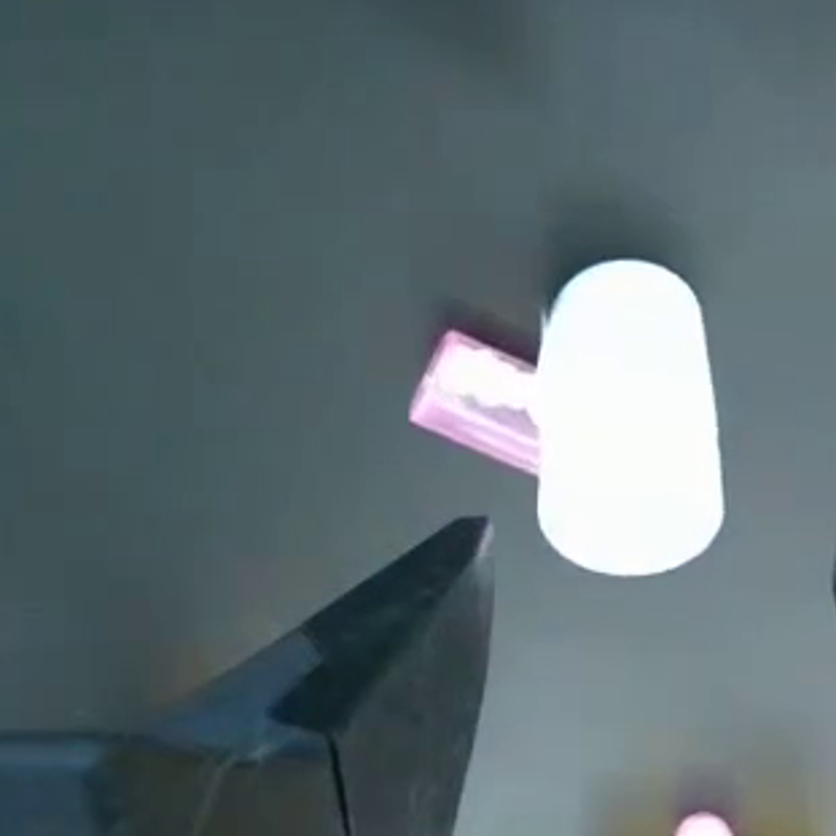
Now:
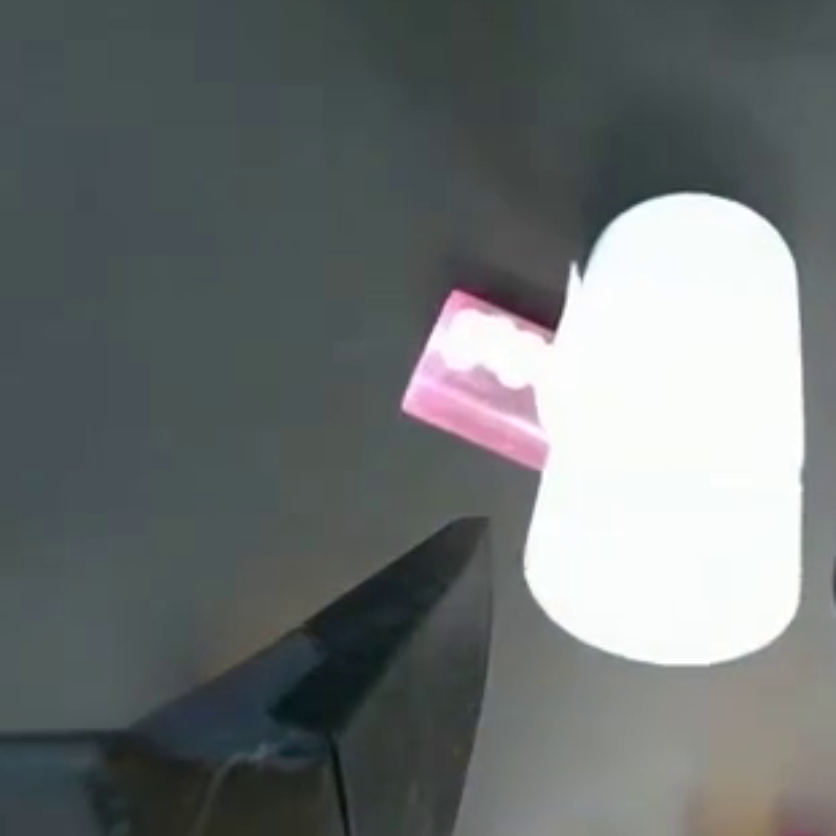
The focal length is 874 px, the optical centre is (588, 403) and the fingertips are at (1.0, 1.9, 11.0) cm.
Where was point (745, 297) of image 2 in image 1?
[669, 343]
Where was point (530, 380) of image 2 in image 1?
[523, 403]
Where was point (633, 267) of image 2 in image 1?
[588, 319]
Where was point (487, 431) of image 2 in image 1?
[491, 442]
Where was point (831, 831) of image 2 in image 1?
[729, 803]
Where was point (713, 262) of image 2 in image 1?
[645, 316]
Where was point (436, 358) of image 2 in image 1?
[438, 383]
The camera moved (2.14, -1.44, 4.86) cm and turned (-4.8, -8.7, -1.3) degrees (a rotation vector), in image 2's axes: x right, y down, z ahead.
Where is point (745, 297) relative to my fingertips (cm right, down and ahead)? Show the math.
Same point in image 1: (669, 343)
Lens distortion: small
Corrected for the turn = (669, 343) rotated by (4.8, 8.7, 1.3) degrees = (810, 270)
Parallax in x = 810 − 745 = 65 px
Pixels from centre = 810 − 588 = 222 px
Depth = (focal length × move right − pixels from centre × move ahead) ÷ parallax = (874 × 2.14 − 222 × 4.86) ÷ 65 = (1870.36 − 1078.92) ÷ 65 = 791.44 ÷ 65 = 12.2 cm
Right of the camera = (x − centre x) × depth ÷ focal length = (745 − 588) × 12.2 ÷ 874 = 2.2 cm
Down from the camera = (y − centre y) × depth ÷ focal length = (297 − 403) × 12.2 ÷ 874 = -1.5 cm
From the fingertips = (right, down, depth) − fingertips = (2.2, -1.5, 12.2) − (1.0, 1.9, 11.0) = (1.2, -3.4, 1.2) cm
Between the fingers? no
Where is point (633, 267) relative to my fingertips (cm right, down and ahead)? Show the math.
Same point in image 1: (588, 319)
Lens distortion: small
Corrected for the turn = (588, 319) rotated by (4.8, 8.7, 1.3) degrees = (725, 244)
Parallax in x = 725 − 633 = 92 px
Pixels from centre = 725 − 588 = 137 px
Depth = (focal length × move right − pixels from centre × move ahead) ÷ parallax = (874 × 2.14 − 137 × 4.86) ÷ 92 = (1870.36 − 665.82) ÷ 92 = 1204.54 ÷ 92 = 13.1 cm
Right of the camera = (x − centre x) × depth ÷ focal length = (633 − 588) × 13.1 ÷ 874 = 0.7 cm
Down from the camera = (y − centre y) × depth ÷ focal length = (267 − 403) × 13.1 ÷ 874 = -2.0 cm
From the fingertips = (right, down, depth) − fingertips = (0.7, -2.0, 13.1) − (1.0, 1.9, 11.0) = (-0.3, -3.9, 2.1) cm
Between the fingers? no
